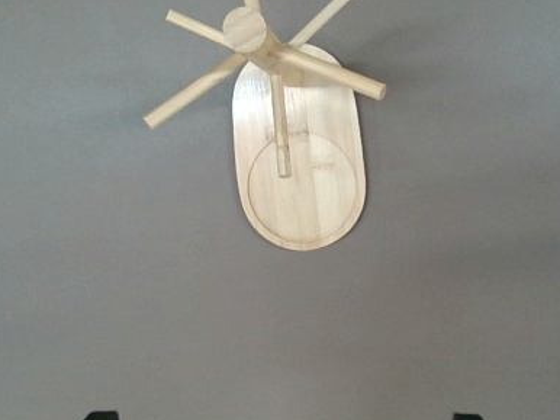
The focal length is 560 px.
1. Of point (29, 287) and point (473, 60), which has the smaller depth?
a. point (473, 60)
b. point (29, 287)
a. point (473, 60)
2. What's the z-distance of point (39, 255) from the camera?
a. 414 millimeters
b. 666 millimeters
b. 666 millimeters
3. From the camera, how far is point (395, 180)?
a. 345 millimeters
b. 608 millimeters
b. 608 millimeters
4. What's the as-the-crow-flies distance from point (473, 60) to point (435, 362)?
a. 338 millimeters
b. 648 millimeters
a. 338 millimeters
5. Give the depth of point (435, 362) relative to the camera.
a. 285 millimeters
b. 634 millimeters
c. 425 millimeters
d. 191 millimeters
b. 634 millimeters
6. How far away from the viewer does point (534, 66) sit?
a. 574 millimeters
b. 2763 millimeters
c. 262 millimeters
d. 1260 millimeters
a. 574 millimeters
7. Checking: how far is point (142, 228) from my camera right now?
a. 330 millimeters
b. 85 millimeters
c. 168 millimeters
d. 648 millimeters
d. 648 millimeters
